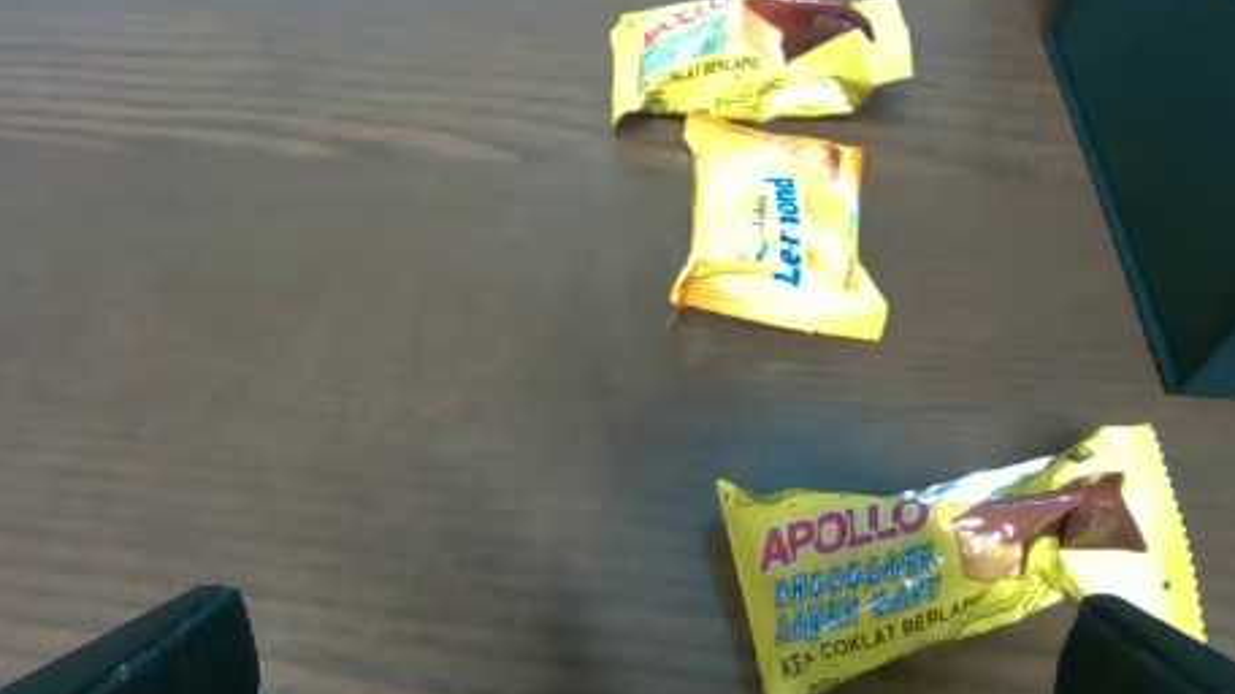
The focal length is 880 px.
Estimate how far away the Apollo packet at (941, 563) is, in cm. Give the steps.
Actual size ~ 9.8 cm
Edge pixels: (743, 602), (1179, 517)
Size in pixels = sqrt((1179 - 743)**2 + (602 - 517)**2) = 444 px
Distance from the camera = focal length * actual size / size in pixels = 880 * 9.8 / 444 = 19.4 cm
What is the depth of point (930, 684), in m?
0.201
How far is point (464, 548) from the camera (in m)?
0.219
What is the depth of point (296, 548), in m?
0.218
